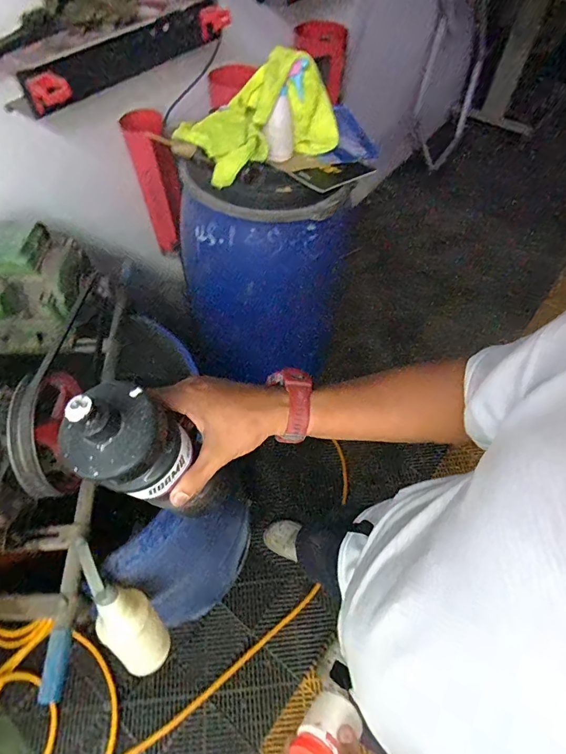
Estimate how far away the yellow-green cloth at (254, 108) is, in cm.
89.6
